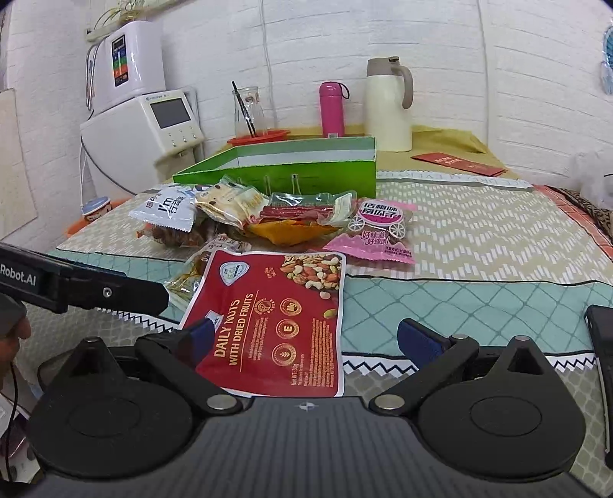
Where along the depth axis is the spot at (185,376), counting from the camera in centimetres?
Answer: approx. 6.4 cm
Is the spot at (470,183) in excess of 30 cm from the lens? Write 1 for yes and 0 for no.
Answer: 1
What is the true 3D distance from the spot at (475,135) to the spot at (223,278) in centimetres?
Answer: approx. 82.6 cm
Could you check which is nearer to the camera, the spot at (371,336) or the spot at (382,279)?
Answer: the spot at (371,336)
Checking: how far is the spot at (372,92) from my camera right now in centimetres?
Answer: approx. 64.9 cm
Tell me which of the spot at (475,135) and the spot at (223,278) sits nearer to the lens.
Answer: the spot at (223,278)
